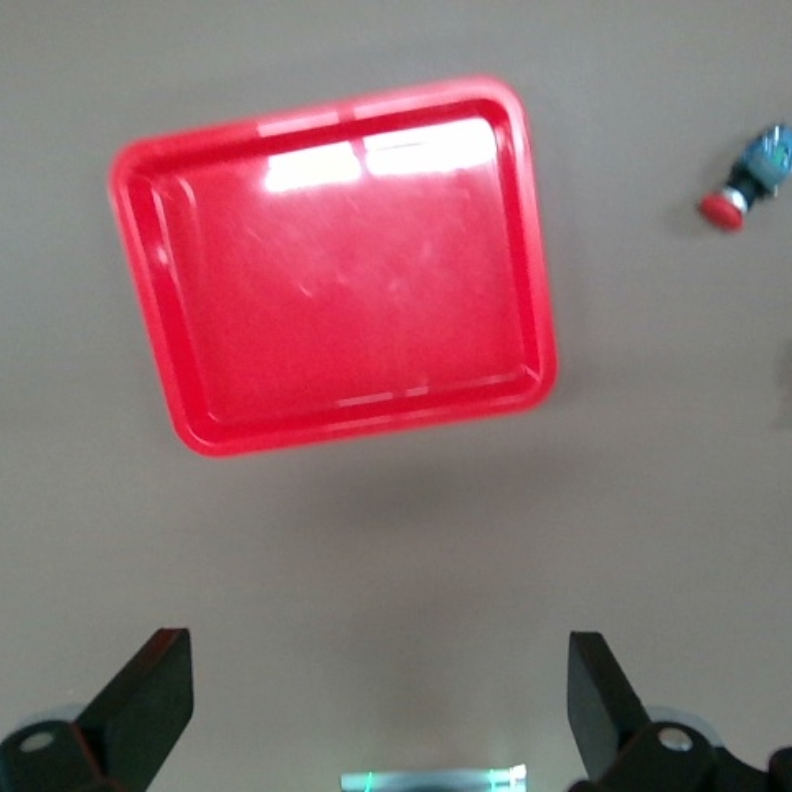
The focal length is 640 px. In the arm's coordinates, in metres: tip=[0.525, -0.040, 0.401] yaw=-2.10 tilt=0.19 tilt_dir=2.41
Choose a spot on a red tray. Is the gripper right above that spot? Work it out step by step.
Red tray: at (335, 266)
Going straight down, the gripper lands at: (427, 349)
Offset right in the image: about -0.077 m
Offset up in the image: about 0.073 m
Image right, in the arm's axes = (cos(yaw), sin(yaw)) = (cos(-2.10), sin(-2.10)) = (-0.505, -0.863)
Image up, in the arm's axes = (-sin(yaw), cos(yaw)) = (0.863, -0.505)
Move = offset right * image right + offset up * image up = -0.077 * (-0.505, -0.863) + 0.073 * (0.863, -0.505) = (0.102, 0.030) m
Target = tip + move = (0.525, -0.040) + (0.102, 0.030) = (0.627, -0.010) m
Length of the move = sqrt(0.102^2 + 0.030^2) = 0.106 m
Lined up (within 0.02 m)? 0.106 >= 0.02, so no
